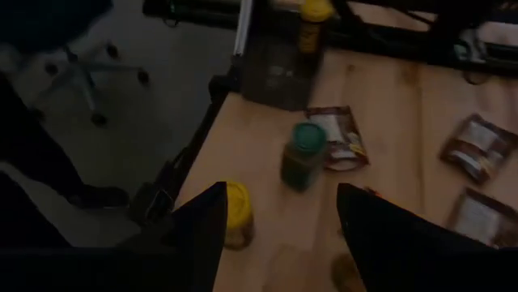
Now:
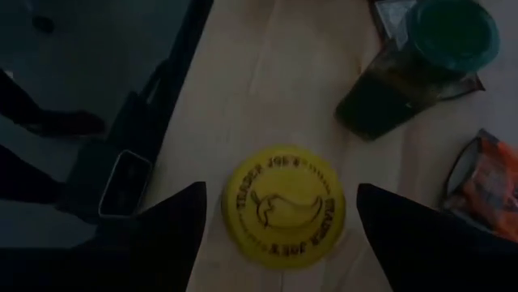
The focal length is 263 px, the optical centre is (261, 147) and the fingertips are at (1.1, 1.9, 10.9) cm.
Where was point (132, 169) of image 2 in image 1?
[163, 201]
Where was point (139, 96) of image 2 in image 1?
[170, 163]
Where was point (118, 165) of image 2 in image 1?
[157, 196]
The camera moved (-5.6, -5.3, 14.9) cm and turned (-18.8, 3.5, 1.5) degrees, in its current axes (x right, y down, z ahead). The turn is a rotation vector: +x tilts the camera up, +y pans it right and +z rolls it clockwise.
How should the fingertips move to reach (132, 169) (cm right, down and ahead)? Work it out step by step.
In image 1: (163, 201)
Lens distortion: small
With the camera's turn undone = (163, 201) rotated by (18.8, -3.5, -1.5) degrees = (146, 117)
Disparity in y = 117 − 169 = -52 px
Pixels from centre = 117 − 147 = -30 px
Depth = (focal length × move down − pixels from centre × move ahead) ÷ disparity = (263 × (-5.3) − (-30) × 14.9) ÷ (-52) = (-1393.9 − (-447)) ÷ (-52) = -946.9 ÷ (-52) = 18.2 cm
Right of the camera = (x − centre x) × depth ÷ focal length = (132 − 261) × 18.2 ÷ 263 = -8.9 cm
Down from the camera = (y − centre y) × depth ÷ focal length = (169 − 147) × 18.2 ÷ 263 = 1.5 cm
From the fingertips = (right, down, depth) − fingertips = (-8.9, 1.5, 18.2) − (1.1, 1.9, 10.9) = (-10.0, -0.4, 7.3) cm
Between the fingers? no
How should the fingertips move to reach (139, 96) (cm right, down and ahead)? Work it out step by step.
In image 1: (170, 163)
Lens distortion: small, but the parallax is too slight for a reliable depth
Depth by eye ≈ 20.1 cm
Right of the camera = (x − centre x) × depth ÷ focal length = (139 − 261) × 20.1 ÷ 263 = -9.3 cm
Down from the camera = (y − centre y) × depth ÷ focal length = (96 − 147) × 20.1 ÷ 263 = -3.9 cm
From the fingertips = (right, down, depth) − fingertips = (-9.3, -3.9, 20.1) − (1.1, 1.9, 10.9) = (-10.4, -5.8, 9.2) cm
Between the fingers? no
